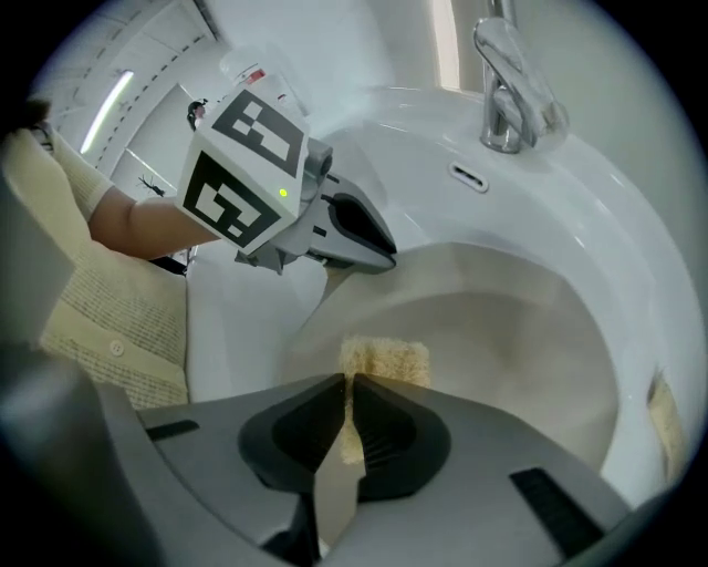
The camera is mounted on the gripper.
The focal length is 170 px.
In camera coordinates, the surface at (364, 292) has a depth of 21.2 centimetres.
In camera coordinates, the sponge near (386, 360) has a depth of 11.8 centimetres.
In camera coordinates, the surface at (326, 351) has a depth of 20.7 centimetres.
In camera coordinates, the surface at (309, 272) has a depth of 28.5 centimetres.
